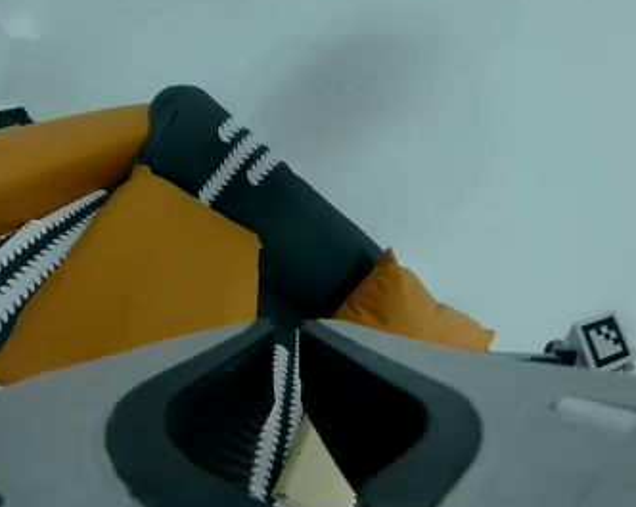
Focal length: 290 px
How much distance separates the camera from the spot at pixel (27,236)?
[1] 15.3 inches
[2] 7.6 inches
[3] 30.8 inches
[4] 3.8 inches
[1]
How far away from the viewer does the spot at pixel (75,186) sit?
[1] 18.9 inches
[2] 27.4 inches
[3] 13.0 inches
[1]
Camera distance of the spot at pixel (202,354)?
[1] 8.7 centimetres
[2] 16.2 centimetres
[1]
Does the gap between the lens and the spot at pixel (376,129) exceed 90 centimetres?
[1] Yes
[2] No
[2]
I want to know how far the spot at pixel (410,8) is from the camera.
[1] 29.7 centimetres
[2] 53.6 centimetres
[2]
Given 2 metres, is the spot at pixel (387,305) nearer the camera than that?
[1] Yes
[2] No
[1]
